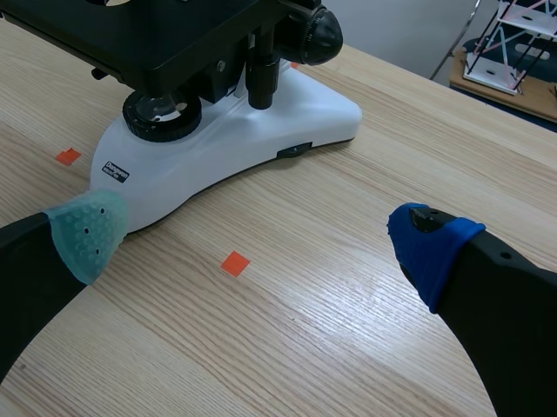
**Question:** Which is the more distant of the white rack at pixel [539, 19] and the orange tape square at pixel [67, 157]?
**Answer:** The white rack.

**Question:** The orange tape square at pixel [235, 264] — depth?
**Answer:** 30.5 centimeters.

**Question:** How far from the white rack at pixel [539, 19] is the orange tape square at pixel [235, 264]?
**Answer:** 106.3 centimeters.

